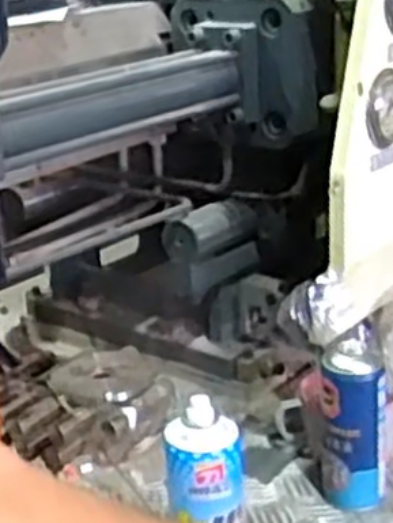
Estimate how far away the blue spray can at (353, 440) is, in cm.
97.4
